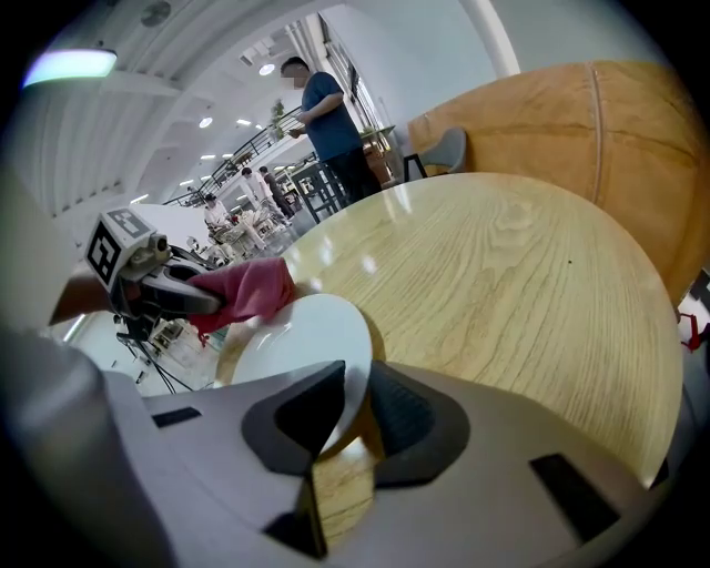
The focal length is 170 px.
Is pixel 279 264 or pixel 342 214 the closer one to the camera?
pixel 279 264

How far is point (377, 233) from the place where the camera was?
0.253m

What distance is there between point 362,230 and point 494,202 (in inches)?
8.40

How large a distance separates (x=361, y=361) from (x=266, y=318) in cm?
13.8

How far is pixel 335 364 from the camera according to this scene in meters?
0.100

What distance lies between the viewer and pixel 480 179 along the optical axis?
0.251 m

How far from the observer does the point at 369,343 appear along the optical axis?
121mm

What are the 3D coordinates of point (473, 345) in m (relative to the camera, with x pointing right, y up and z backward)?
(0.075, -0.044, -0.090)

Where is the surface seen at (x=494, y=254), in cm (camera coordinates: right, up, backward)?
(13.0, 2.1, -13.0)

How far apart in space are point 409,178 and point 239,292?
1561 mm

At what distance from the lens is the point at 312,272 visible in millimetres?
249

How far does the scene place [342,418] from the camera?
9.1 cm

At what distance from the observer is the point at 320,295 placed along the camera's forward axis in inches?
6.28

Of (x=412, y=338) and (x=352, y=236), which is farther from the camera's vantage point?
(x=352, y=236)

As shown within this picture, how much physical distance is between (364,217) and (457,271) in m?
0.233

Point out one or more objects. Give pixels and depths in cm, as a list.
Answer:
- cloth (246, 292): 18.4 cm

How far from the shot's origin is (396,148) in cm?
162.7

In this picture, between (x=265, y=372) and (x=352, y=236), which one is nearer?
(x=265, y=372)
